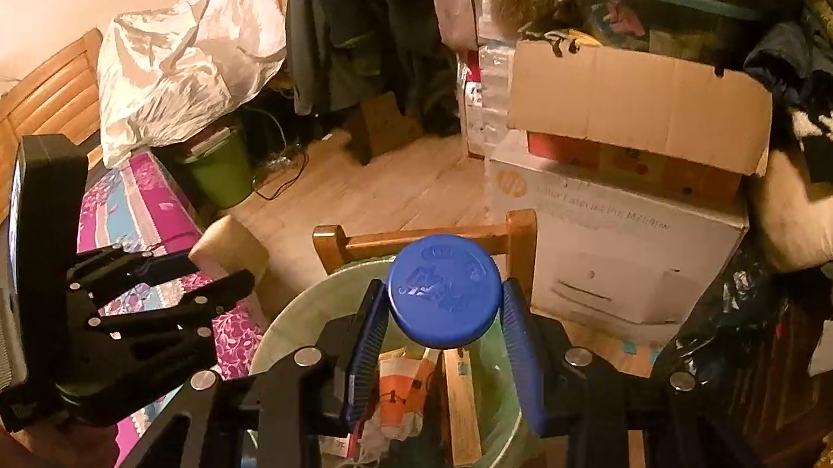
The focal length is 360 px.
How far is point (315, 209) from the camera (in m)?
1.333
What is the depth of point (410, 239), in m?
0.392
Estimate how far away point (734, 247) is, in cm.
45.8
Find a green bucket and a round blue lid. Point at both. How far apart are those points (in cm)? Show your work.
Green bucket: pixel (221, 171), depth ≈ 128.7 cm
Round blue lid: pixel (445, 285), depth ≈ 12.0 cm
Gap across the image ≈ 93.0 cm
Depth gap = 128.7 − 12.0 = 116.7 cm
Distance = √(gap across the image² + depth gap²) = √(93.0² + 116.7²) = 149.2 cm
